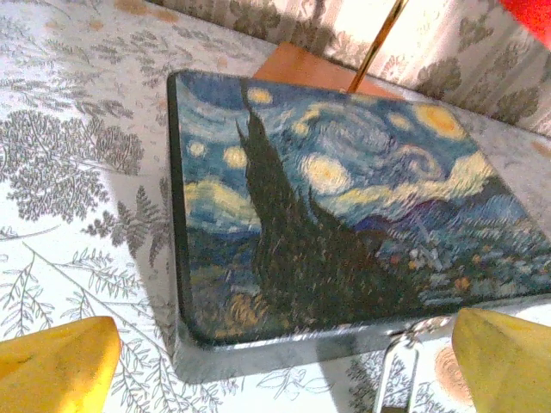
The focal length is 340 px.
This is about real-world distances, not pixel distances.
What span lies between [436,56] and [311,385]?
465 mm

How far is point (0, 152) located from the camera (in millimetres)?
240

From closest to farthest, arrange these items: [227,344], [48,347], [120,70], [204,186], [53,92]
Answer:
[48,347] < [227,344] < [204,186] < [53,92] < [120,70]

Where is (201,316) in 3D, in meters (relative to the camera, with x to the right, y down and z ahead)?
(-0.030, 0.042, 0.129)

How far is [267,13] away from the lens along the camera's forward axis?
1.455 ft

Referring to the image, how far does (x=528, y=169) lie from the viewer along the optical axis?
0.459 meters

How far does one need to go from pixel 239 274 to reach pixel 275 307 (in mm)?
21

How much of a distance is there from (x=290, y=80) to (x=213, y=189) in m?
0.256

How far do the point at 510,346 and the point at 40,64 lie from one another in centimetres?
39.0

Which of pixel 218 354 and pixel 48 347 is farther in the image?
pixel 218 354

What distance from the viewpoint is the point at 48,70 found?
303 millimetres

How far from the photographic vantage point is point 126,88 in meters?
0.319

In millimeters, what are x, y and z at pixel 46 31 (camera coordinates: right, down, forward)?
(-233, -177, 334)

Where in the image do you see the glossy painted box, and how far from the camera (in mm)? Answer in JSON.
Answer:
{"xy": [345, 197], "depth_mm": 193}

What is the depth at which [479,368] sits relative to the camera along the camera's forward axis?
0.082 meters

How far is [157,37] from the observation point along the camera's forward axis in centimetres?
38.5

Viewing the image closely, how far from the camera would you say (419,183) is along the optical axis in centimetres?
22.1

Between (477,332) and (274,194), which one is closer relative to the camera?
(477,332)
